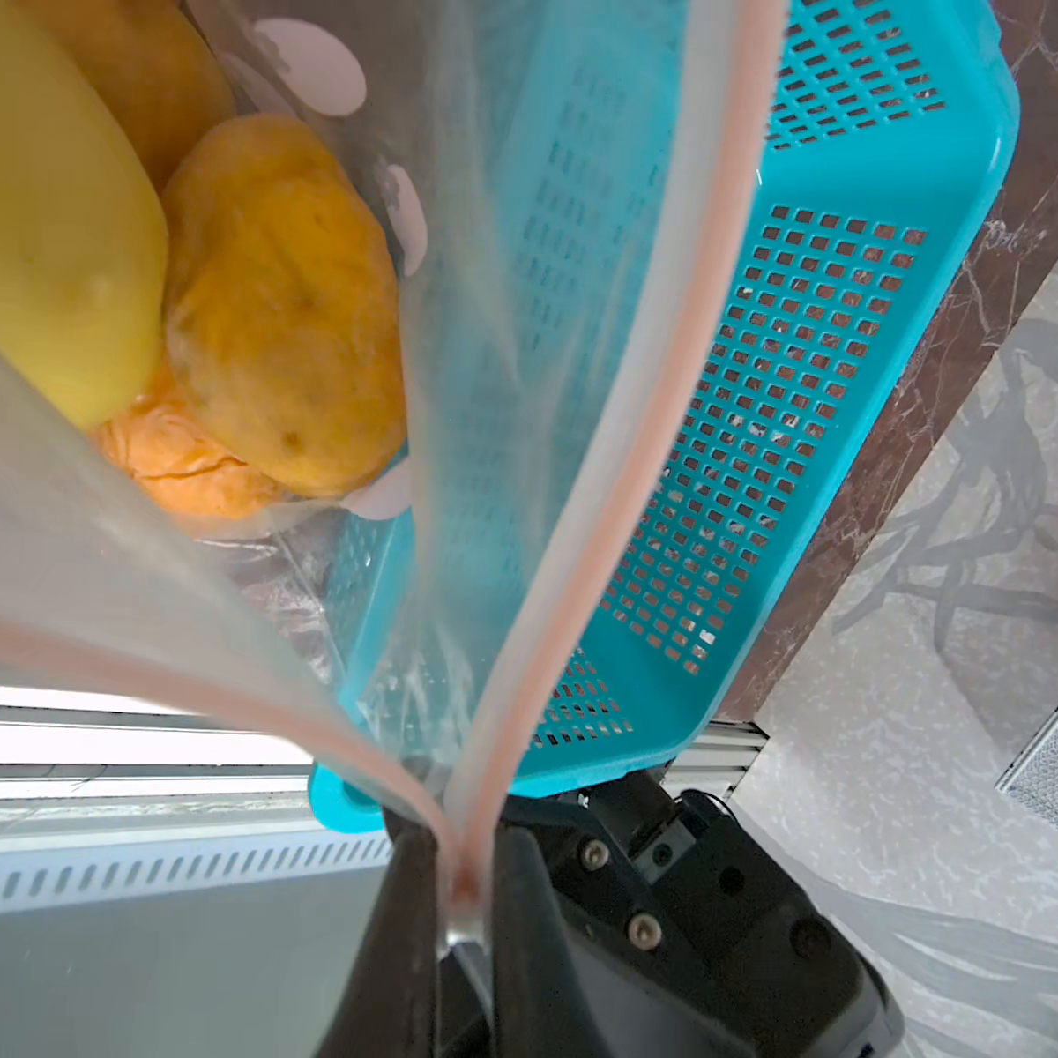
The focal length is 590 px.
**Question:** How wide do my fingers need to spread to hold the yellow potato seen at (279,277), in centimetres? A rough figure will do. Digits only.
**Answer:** 6

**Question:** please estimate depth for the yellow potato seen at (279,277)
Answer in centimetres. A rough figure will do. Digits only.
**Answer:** 14

